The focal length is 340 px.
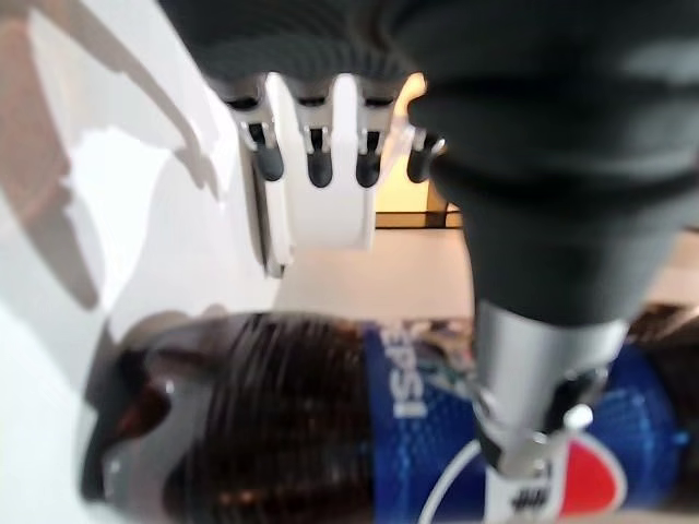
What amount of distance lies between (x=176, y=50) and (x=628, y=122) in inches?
6.39

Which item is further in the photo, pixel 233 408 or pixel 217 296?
pixel 217 296

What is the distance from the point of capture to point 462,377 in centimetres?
10.2

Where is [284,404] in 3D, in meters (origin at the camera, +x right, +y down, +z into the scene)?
(-0.020, 0.034, 0.093)

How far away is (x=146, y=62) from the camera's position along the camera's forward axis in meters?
0.115

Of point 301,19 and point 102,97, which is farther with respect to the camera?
point 102,97

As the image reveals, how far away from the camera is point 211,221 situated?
7.18 inches

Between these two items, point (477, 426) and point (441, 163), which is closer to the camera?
point (441, 163)

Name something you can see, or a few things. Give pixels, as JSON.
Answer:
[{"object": "dark ribbed cover", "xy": [546, 163]}]

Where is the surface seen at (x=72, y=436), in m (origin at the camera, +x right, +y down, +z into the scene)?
(-0.069, 0.037, 0.082)

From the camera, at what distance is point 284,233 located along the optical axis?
0.928 ft

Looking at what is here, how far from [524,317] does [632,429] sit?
0.066 meters

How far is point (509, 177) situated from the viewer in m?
0.051

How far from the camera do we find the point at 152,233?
120mm

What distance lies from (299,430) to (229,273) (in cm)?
14.7

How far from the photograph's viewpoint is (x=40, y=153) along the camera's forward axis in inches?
2.82

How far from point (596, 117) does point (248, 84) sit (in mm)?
88

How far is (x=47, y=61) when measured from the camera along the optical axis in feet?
0.237
